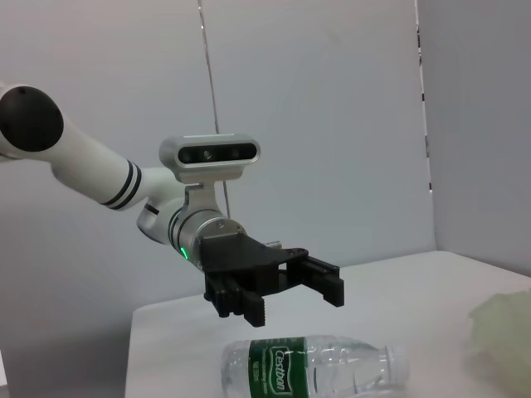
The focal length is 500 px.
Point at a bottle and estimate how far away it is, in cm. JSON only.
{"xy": [312, 366], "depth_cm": 49.5}
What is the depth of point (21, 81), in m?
0.797
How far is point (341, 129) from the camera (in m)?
0.942
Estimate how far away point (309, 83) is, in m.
0.916
